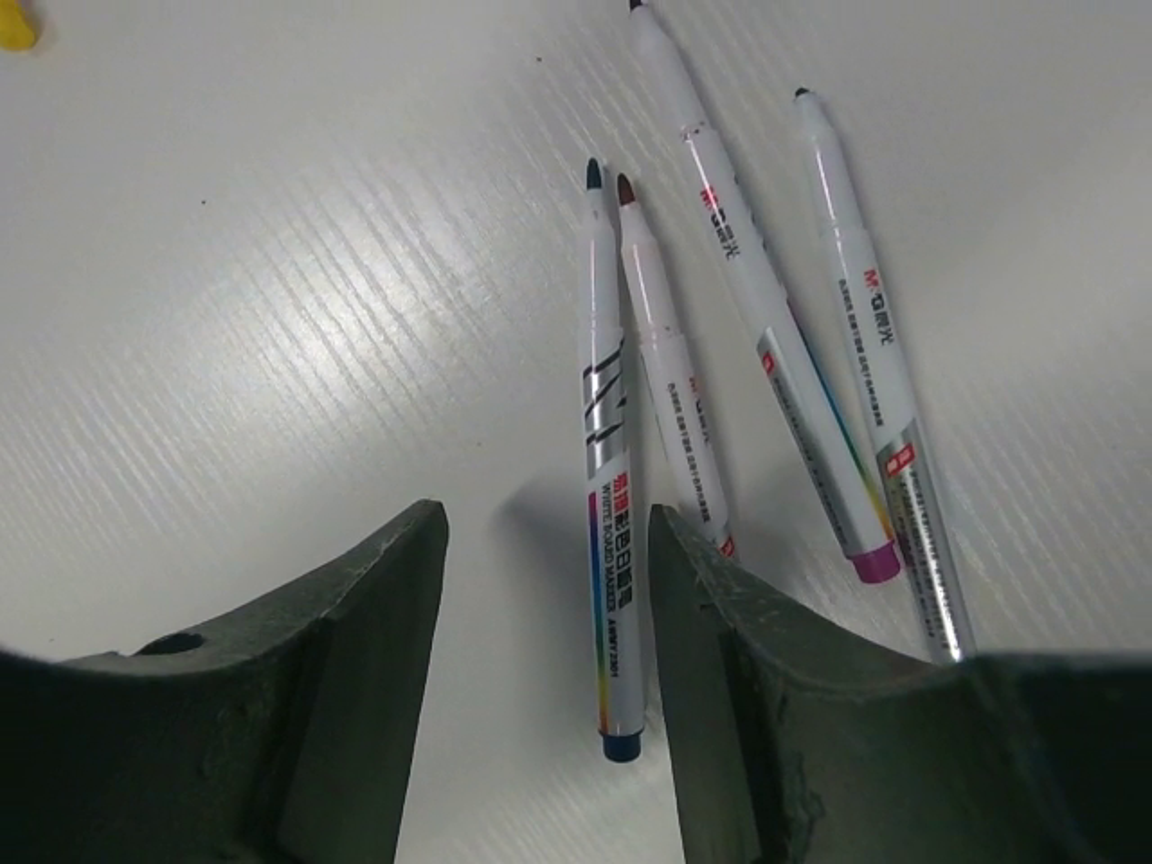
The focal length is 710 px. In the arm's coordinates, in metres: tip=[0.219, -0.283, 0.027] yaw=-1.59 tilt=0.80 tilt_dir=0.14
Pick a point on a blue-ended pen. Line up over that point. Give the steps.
Blue-ended pen: at (607, 524)
Spot straight below the gripper: (586, 517)
Error right in the image ≈ 0.005 m
Error up in the image ≈ -0.001 m
Image right, in the arm's axes = (cos(yaw), sin(yaw)) = (cos(-1.59), sin(-1.59)) = (-0.019, -1.000)
Image up, in the arm's axes = (-sin(yaw), cos(yaw)) = (1.000, -0.019)
Move = error right · image right + error up · image up = 0.005 · (-0.019, -1.000) + (-0.001) · (1.000, -0.019) = (-0.001, -0.005) m
Goal = tip + move = (0.219, -0.283) + (-0.001, -0.005) = (0.218, -0.288) m
Distance to move = √((-0.001)² + (-0.005)²) = 0.005 m
Lined up before moving (within 0.02 m)? 0.005 < 0.02, so yes
